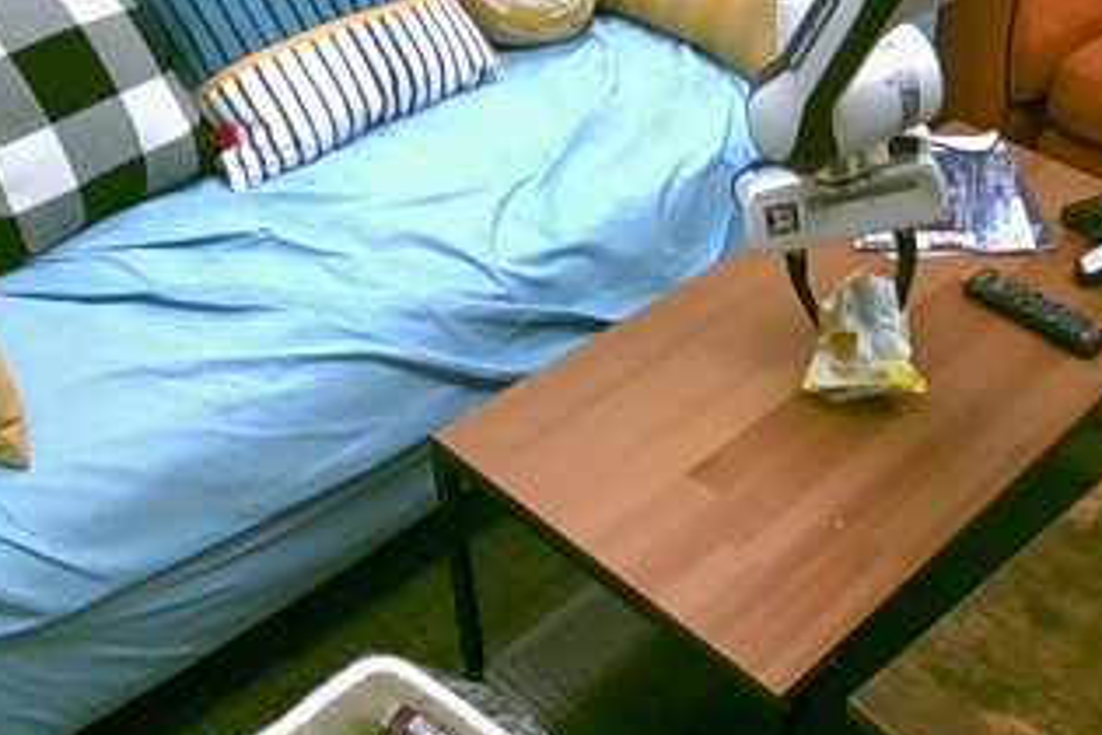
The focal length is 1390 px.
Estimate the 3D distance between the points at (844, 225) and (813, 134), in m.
0.225
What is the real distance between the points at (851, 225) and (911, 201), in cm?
6.1
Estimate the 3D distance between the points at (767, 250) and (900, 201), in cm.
13.6
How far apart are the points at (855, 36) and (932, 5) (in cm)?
6.2
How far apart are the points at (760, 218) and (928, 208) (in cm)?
16.3
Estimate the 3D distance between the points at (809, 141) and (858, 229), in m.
0.226
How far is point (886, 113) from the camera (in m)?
1.166
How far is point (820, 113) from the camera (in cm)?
111.5
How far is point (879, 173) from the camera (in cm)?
131.0
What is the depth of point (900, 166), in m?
1.308
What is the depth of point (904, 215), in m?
1.341
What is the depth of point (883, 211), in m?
1.338
